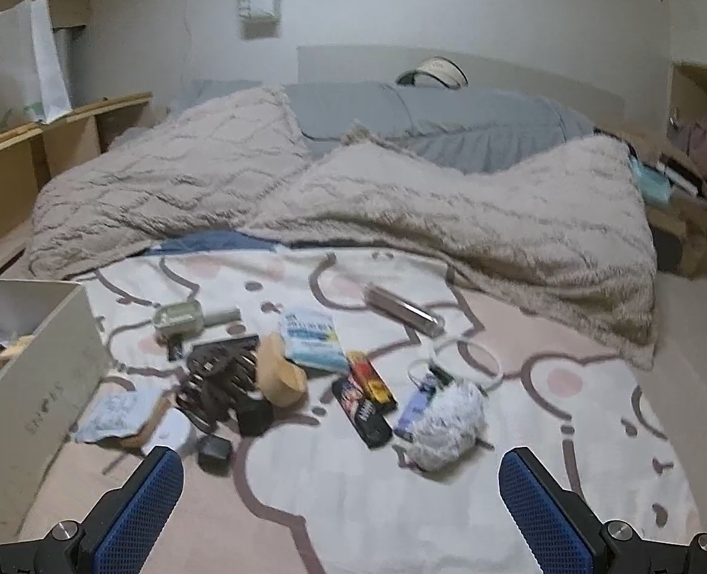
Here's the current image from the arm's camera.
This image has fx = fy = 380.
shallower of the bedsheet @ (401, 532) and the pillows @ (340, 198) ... the bedsheet
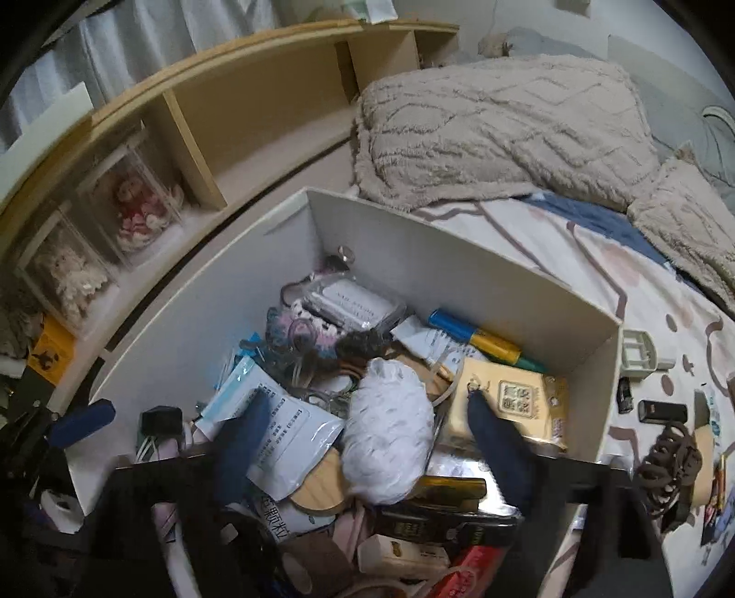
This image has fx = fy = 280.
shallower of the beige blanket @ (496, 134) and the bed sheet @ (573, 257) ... the bed sheet
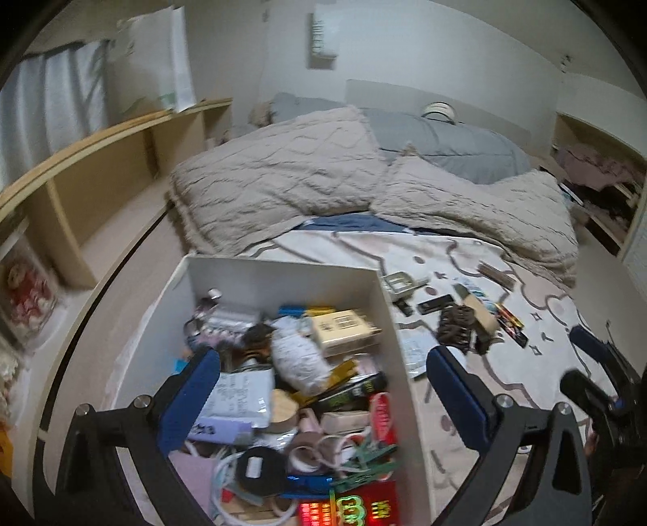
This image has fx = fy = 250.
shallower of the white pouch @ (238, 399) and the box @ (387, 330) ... the white pouch
